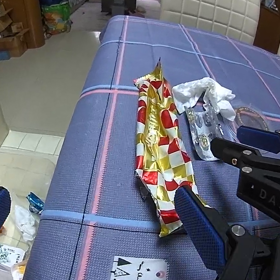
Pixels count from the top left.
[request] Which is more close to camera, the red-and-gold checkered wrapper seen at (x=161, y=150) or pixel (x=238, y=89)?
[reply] the red-and-gold checkered wrapper seen at (x=161, y=150)
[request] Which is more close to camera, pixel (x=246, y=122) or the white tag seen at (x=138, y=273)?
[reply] the white tag seen at (x=138, y=273)
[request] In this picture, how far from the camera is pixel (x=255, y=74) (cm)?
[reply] about 37.9 cm
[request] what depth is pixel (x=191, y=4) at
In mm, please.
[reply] about 566 mm
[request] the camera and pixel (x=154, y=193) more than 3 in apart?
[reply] yes
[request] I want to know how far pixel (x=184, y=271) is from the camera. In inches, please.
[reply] about 5.1 in
